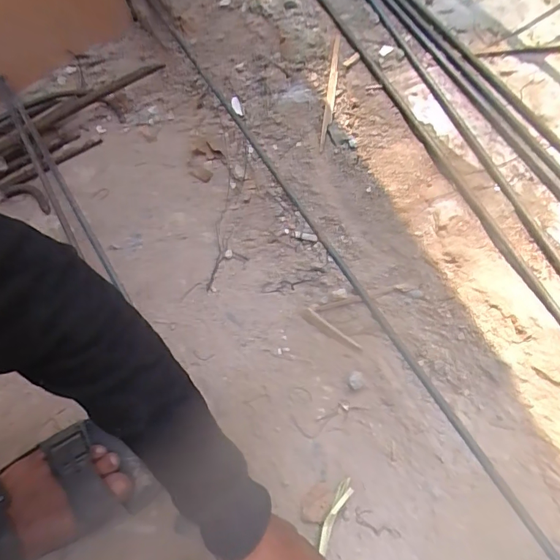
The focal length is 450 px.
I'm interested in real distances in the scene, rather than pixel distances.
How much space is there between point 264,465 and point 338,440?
84mm

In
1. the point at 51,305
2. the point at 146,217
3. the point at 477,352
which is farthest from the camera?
the point at 146,217

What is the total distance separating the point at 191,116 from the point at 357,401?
45.5 cm

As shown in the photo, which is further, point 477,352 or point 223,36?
point 223,36

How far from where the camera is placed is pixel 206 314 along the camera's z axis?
1.786 feet

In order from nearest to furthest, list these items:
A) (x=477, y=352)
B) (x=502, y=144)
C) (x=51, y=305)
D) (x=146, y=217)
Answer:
(x=51, y=305) → (x=477, y=352) → (x=502, y=144) → (x=146, y=217)

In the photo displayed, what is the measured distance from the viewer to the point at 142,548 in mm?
460

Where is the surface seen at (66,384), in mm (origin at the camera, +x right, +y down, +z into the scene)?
(-135, 66, 281)

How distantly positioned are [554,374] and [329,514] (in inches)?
10.79

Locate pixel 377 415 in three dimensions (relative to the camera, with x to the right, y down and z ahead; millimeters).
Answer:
(108, 150, 494)

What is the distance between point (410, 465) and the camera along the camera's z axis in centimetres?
47.6

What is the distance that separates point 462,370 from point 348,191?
0.830 feet

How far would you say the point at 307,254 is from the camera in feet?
1.85

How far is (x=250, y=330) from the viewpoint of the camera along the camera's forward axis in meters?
0.54

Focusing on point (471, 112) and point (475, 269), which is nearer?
point (475, 269)

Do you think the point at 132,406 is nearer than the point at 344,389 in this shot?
Yes

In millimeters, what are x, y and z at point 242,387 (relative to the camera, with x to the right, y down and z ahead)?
(-43, 124, 515)

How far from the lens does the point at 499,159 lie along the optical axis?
0.54 m

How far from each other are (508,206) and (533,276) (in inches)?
3.44

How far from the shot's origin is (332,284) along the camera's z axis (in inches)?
21.59

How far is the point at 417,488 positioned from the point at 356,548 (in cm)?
8.7

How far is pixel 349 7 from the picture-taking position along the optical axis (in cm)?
62.7

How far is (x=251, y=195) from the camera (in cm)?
59.1
